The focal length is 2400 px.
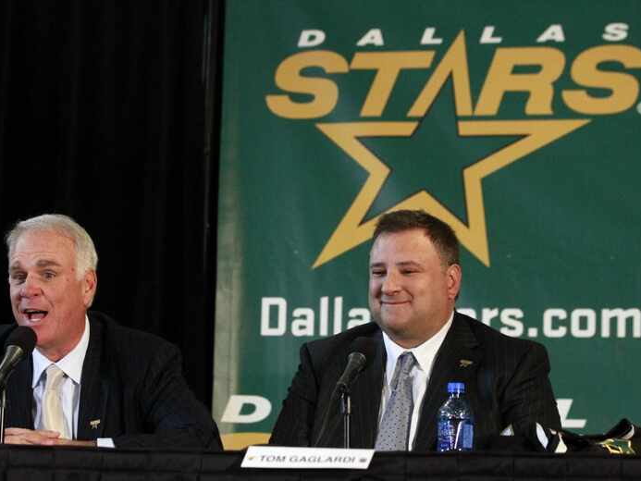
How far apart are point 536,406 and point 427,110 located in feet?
8.97

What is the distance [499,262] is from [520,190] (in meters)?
0.30

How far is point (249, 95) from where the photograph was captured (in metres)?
10.0

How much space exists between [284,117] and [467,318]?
2.29 metres

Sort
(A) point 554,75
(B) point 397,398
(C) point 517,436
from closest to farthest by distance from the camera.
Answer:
(C) point 517,436 < (B) point 397,398 < (A) point 554,75

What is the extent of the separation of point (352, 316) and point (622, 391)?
114 cm

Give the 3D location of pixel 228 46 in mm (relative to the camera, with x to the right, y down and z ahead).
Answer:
(-385, -815, 10099)

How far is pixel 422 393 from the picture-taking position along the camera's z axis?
7404 millimetres

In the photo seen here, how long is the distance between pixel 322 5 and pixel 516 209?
1.21 metres

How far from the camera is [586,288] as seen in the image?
950 cm

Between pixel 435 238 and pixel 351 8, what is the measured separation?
2.54 m

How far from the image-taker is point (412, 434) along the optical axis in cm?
722

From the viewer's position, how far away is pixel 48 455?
5.04 meters

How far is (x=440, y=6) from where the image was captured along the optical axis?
9902 mm

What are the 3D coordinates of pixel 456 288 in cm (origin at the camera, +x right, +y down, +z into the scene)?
(44, 15, 782)

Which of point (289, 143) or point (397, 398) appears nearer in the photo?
point (397, 398)

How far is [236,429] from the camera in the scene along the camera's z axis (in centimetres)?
978

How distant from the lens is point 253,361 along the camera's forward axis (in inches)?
388

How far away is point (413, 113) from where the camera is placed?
982cm

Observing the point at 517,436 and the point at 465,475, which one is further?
the point at 517,436

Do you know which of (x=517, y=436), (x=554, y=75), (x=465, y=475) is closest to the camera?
(x=465, y=475)

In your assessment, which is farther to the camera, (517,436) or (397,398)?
(397,398)

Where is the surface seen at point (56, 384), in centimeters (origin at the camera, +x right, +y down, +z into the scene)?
(-86, 47, 782)
